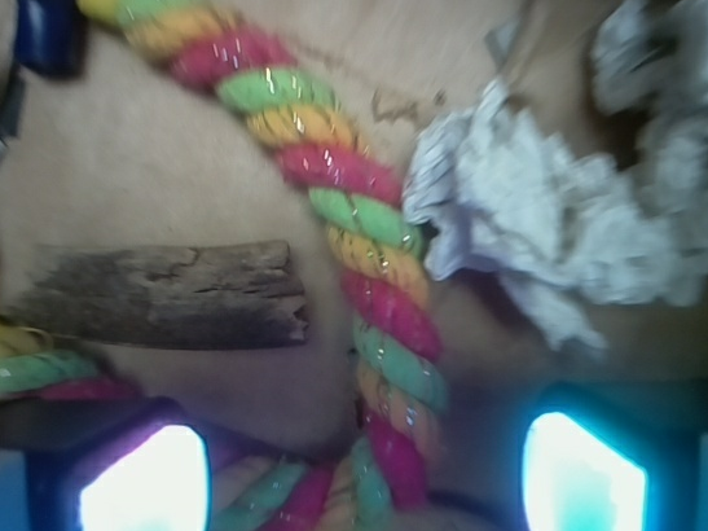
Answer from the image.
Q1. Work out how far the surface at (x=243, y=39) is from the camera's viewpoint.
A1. 8.0 centimetres

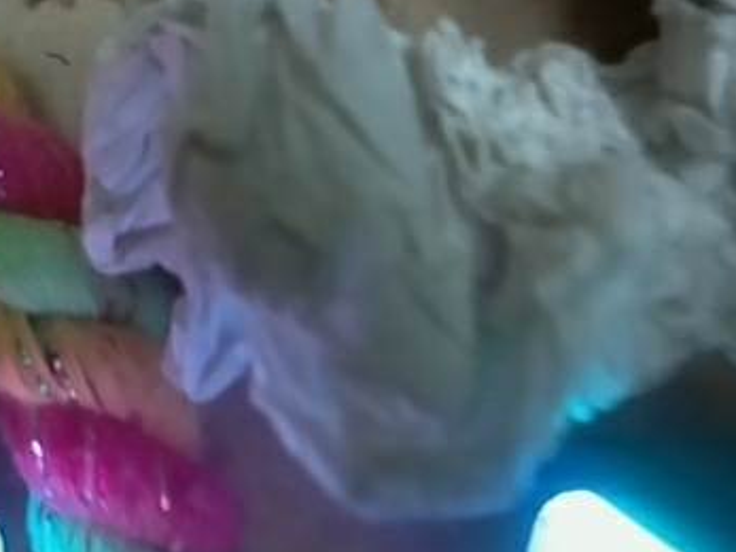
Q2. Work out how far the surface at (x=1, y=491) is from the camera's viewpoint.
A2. 6.8 centimetres

